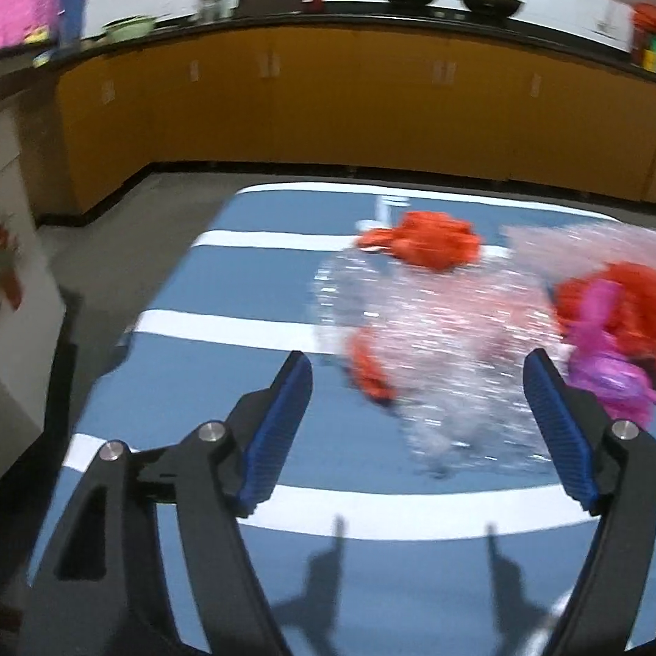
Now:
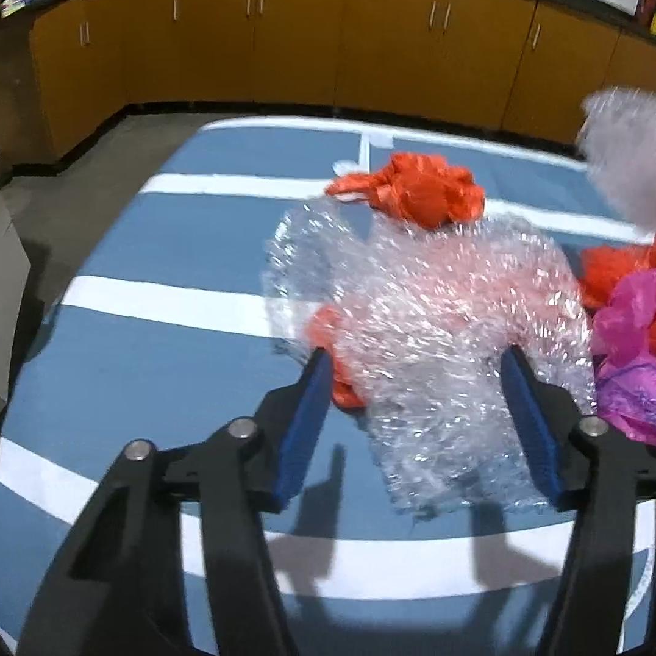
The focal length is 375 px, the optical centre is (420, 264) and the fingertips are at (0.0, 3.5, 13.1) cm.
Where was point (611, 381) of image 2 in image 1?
[578, 370]
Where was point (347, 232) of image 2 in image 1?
[374, 274]
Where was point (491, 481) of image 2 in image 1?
[489, 447]
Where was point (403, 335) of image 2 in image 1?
[418, 342]
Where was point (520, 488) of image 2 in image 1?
[514, 455]
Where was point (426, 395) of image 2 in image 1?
[438, 383]
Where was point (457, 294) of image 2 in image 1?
[457, 312]
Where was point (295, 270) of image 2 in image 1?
[335, 304]
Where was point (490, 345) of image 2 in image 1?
[483, 346]
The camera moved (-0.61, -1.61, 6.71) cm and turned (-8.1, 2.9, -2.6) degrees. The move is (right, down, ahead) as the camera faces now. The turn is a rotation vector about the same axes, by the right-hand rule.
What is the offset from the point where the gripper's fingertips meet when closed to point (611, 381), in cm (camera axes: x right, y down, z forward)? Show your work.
In image 1: (578, 370)
Lens distortion: too large to triangulate
Depth ≈ 15.5 cm
Right of the camera ≈ 9.0 cm
Down from the camera ≈ 5.6 cm
Offset = (right, down, depth) - fingertips = (9.0, 5.6, 15.5) - (0.0, 3.5, 13.1) = (9.0, 2.1, 2.4) cm
Between the fingers? no
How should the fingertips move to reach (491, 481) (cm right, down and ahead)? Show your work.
In image 1: (489, 447)
Lens distortion: too large to triangulate
Depth ≈ 13.8 cm
Right of the camera ≈ 3.0 cm
Down from the camera ≈ 9.2 cm
Offset = (right, down, depth) - fingertips = (3.0, 9.2, 13.8) - (0.0, 3.5, 13.1) = (3.0, 5.7, 0.7) cm
Between the fingers? no
